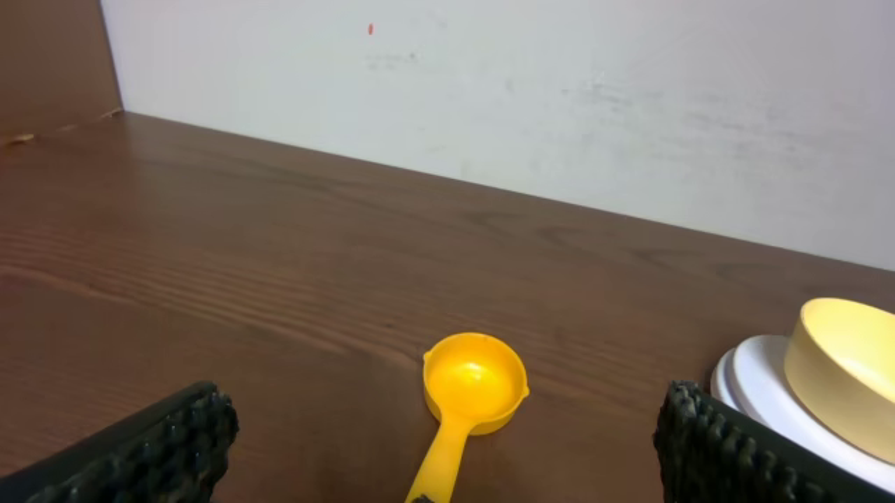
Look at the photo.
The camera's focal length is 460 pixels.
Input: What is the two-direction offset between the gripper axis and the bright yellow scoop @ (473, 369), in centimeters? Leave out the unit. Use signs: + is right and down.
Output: 1.6, 13.6
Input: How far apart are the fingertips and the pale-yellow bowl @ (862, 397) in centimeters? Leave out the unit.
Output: 28.3
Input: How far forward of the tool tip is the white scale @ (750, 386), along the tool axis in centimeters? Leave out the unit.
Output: 15.7
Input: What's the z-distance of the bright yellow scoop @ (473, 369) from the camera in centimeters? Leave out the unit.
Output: 31.0
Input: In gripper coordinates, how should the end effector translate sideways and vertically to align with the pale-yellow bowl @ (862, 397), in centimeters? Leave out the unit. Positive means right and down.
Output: 23.1, 11.2
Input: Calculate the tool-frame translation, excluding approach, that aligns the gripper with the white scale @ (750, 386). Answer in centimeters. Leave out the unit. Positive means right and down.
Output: 19.8, 13.8
